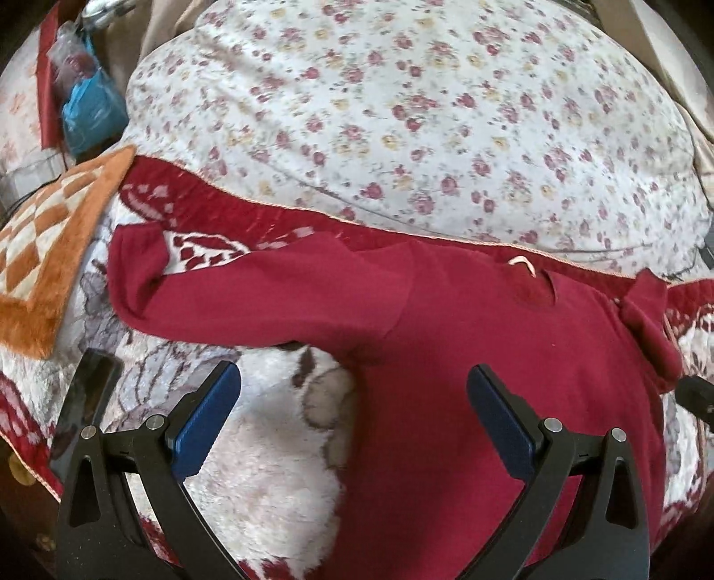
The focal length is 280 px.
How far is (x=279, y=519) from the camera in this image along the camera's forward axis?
125 mm

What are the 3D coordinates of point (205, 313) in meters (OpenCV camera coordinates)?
(-0.139, 0.020, 0.233)

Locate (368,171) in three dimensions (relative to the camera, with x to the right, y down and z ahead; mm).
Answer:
(22, -177, 374)

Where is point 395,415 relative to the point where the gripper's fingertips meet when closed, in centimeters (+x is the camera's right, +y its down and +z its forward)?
(2.8, 4.8, 4.0)

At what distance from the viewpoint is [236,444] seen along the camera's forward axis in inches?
6.18

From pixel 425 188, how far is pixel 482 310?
0.207 m

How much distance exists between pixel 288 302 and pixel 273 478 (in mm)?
138

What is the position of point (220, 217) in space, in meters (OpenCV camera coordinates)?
(-0.202, -0.114, 0.373)

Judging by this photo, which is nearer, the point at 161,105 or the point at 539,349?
the point at 539,349

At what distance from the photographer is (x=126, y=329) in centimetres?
22.7

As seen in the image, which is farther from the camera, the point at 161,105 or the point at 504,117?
the point at 161,105

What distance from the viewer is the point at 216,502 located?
12.5 cm

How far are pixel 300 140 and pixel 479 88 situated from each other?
29.6 cm

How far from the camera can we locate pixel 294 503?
0.437ft

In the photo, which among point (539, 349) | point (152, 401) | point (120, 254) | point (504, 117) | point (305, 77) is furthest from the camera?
point (305, 77)

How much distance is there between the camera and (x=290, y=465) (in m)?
0.151

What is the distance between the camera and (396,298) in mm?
242

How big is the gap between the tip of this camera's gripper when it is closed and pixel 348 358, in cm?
7.1

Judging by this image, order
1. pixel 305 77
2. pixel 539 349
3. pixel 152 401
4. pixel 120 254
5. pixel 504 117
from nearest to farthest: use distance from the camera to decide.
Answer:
pixel 152 401, pixel 539 349, pixel 120 254, pixel 504 117, pixel 305 77

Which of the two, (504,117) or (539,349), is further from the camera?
(504,117)

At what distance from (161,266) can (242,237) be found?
0.122 metres

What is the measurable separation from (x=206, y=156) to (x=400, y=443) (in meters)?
0.503

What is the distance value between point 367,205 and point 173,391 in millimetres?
344

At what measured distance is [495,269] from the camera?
0.984 ft

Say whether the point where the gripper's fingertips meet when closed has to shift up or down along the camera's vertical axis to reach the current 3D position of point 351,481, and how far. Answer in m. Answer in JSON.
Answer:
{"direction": "down", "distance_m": 0.083}

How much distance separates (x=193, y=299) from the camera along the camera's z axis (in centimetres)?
25.1

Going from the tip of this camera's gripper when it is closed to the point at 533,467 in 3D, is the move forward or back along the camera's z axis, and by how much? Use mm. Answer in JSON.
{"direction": "back", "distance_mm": 77}
